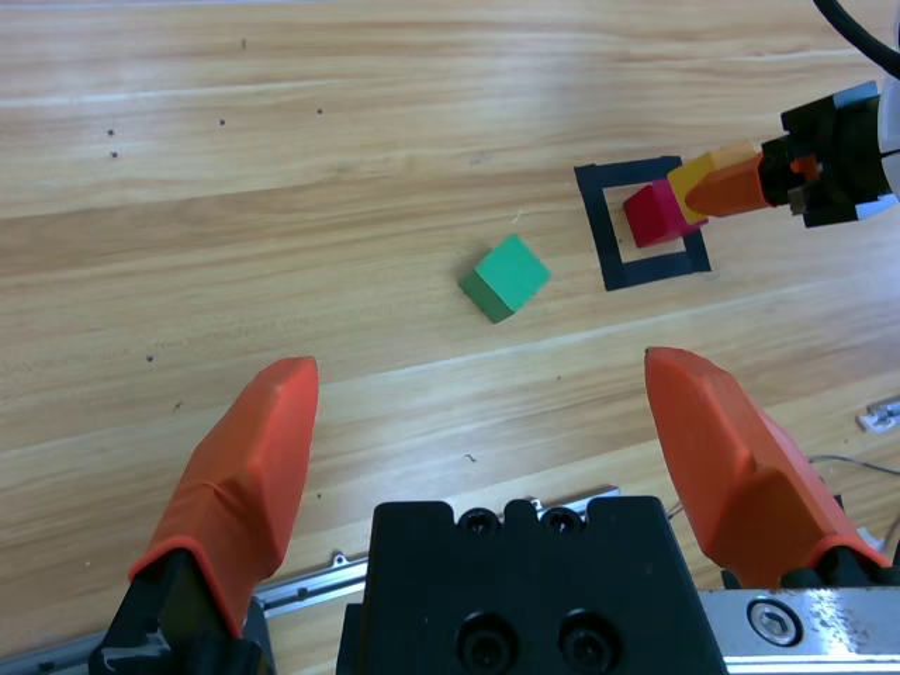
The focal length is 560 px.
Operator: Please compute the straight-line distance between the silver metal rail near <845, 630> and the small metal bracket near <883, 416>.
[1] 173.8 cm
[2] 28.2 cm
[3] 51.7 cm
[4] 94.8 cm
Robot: 3
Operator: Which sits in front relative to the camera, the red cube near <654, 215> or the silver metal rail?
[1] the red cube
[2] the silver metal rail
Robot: 2
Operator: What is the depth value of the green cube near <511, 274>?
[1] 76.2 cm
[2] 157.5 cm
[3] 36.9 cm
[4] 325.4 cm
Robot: 3
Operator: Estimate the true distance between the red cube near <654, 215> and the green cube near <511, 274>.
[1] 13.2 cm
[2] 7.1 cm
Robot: 1
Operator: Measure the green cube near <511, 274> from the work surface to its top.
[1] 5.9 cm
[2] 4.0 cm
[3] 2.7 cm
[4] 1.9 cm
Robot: 2
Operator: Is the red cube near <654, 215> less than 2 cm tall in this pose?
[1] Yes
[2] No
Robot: 2
